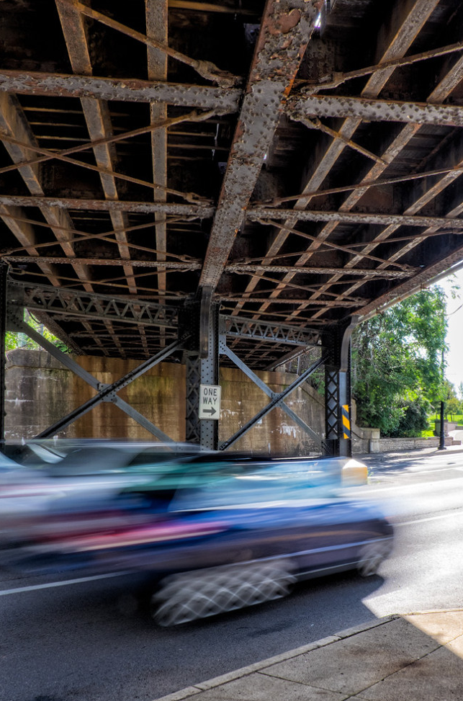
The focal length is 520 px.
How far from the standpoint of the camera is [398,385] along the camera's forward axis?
29046mm

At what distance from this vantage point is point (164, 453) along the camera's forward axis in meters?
6.28

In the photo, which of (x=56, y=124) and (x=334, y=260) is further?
(x=334, y=260)

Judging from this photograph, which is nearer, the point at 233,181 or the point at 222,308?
the point at 233,181

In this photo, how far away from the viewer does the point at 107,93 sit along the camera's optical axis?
5.00 metres

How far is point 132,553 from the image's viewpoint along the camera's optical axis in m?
4.67

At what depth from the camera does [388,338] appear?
29.8 m

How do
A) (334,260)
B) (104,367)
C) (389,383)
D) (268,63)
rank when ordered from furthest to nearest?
1. (389,383)
2. (104,367)
3. (334,260)
4. (268,63)

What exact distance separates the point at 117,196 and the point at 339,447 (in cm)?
1212

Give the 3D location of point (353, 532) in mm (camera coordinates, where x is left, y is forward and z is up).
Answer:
(-1412, 6066, -2106)

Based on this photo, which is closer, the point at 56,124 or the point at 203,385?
the point at 56,124

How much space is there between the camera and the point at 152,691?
3.39 meters

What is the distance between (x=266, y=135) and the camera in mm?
5741

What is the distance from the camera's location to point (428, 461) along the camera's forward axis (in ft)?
80.5

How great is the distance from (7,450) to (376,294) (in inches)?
394

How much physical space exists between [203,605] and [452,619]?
2200 millimetres

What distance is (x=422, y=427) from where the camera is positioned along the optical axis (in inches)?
1435

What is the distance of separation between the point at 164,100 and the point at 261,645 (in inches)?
197

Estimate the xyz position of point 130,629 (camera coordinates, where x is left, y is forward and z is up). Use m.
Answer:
(0.87, 4.51, -2.42)

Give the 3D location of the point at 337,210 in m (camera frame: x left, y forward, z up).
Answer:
(-1.65, 8.22, 2.18)

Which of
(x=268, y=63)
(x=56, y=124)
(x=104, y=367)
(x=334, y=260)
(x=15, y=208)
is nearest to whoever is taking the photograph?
(x=268, y=63)

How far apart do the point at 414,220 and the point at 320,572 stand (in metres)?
5.65

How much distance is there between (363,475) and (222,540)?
311cm
